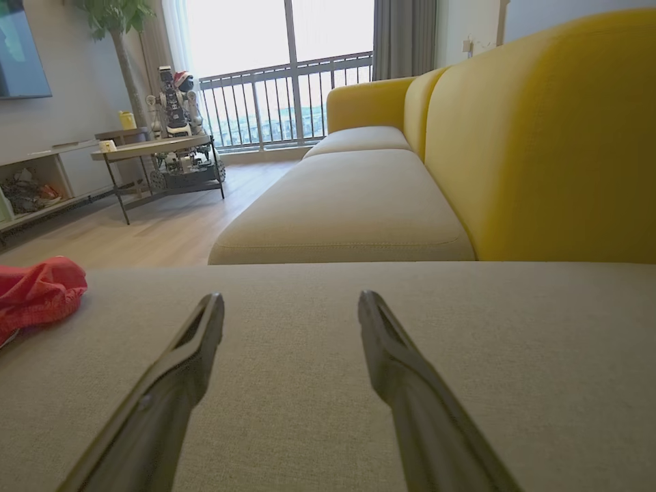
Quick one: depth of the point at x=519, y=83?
57.6 centimeters
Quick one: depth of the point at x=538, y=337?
31.6 centimeters
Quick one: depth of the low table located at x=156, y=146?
205.2 centimeters
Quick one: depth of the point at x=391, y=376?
7.9 centimeters
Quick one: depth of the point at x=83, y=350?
32.9 centimeters
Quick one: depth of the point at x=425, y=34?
332.9 centimeters
